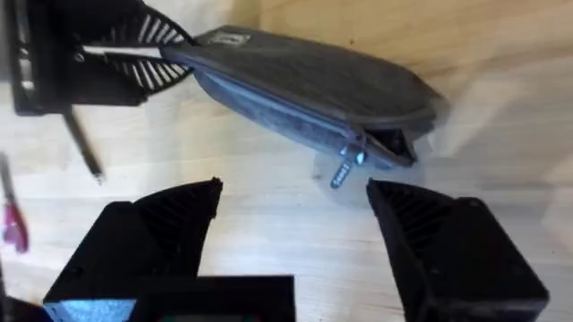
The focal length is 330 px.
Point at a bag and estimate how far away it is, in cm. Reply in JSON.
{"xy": [304, 81], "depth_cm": 22.1}
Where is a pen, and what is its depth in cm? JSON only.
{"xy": [83, 148], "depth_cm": 51.0}
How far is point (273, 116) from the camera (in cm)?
25.2
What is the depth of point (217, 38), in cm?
28.3
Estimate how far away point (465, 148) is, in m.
0.249
